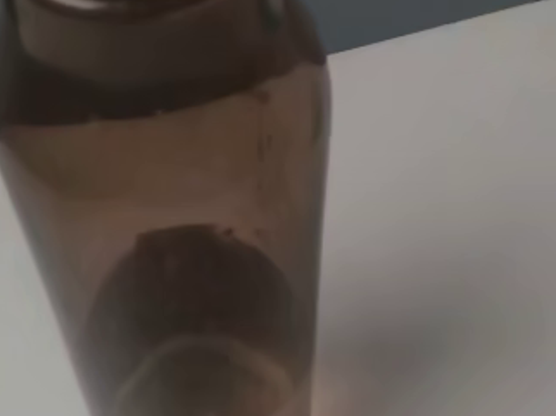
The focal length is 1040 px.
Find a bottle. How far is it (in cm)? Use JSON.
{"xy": [159, 80], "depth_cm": 16.3}
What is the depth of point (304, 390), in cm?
26.5
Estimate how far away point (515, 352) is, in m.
0.342
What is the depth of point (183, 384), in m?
0.231
